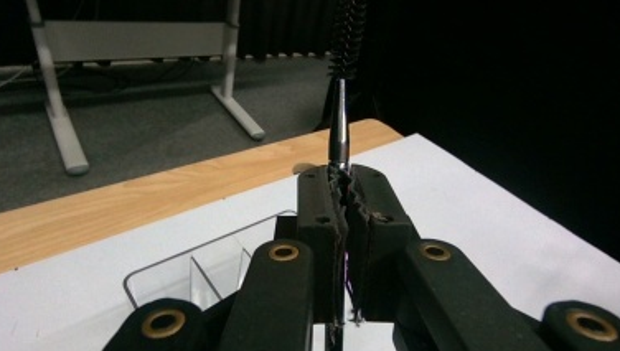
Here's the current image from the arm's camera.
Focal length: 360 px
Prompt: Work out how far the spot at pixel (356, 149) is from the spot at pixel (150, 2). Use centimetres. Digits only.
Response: 159

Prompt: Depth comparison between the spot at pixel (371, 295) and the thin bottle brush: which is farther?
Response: thin bottle brush

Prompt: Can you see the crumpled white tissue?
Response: nope

